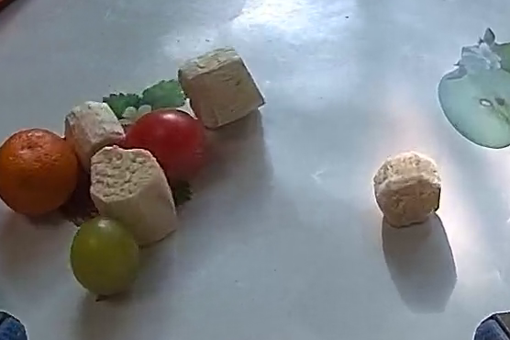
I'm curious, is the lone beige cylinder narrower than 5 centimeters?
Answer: yes
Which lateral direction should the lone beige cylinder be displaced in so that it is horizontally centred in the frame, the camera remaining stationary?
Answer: left
